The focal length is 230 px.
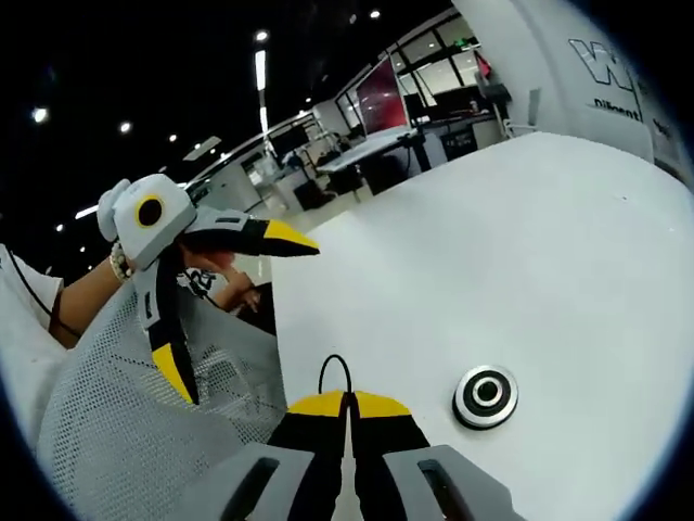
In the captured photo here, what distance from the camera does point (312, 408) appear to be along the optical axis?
8.3 cm

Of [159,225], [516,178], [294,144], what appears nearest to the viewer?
[159,225]

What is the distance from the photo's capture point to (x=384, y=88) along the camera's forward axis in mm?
491

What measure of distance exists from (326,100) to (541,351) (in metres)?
5.034

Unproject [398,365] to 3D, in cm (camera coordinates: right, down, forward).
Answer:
(3.8, 7.1, 16.9)

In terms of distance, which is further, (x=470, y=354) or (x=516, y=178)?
(x=516, y=178)

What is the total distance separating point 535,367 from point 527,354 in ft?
0.041

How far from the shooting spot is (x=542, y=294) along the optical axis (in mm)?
146

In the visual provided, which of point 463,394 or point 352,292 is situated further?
point 352,292

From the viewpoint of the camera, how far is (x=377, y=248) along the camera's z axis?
1.048 ft

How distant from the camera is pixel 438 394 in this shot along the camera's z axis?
13.6 cm

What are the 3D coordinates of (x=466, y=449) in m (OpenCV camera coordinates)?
(0.071, 0.107, 0.097)

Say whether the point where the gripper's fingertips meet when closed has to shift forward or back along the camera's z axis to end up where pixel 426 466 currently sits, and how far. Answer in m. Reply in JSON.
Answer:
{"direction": "back", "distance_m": 0.080}

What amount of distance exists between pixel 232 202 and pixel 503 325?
4961mm

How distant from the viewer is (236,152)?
3716mm

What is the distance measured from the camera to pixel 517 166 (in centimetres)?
34.5

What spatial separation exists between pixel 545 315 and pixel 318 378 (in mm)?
204

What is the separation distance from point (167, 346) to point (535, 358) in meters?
0.261

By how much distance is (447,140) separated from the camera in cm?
149.4

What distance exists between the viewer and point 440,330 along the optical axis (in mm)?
176

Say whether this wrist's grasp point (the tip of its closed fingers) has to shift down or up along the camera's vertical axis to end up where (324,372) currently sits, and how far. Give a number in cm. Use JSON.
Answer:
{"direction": "down", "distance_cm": 2.6}

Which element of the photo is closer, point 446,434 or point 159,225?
point 446,434

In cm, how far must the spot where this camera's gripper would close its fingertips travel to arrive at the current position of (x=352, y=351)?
7.5

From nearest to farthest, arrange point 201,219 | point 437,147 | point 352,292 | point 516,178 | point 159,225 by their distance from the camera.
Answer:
point 159,225
point 201,219
point 352,292
point 516,178
point 437,147

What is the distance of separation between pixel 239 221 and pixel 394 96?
0.560 m

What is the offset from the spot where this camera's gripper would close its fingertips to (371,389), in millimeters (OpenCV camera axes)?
(12, 26, 37)

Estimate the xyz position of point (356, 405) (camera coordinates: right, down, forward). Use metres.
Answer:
(0.003, 0.057, 0.089)
